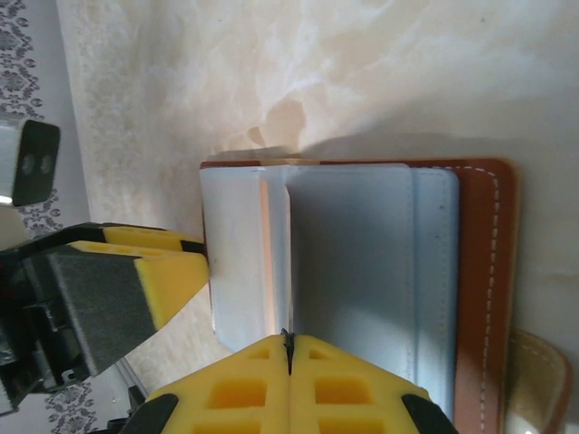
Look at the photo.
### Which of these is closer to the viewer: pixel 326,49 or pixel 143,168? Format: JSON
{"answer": "pixel 326,49"}

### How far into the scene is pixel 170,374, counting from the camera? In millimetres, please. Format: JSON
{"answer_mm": 334}

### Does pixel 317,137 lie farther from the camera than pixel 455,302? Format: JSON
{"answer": true}

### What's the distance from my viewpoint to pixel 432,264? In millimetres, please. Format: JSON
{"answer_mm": 92}

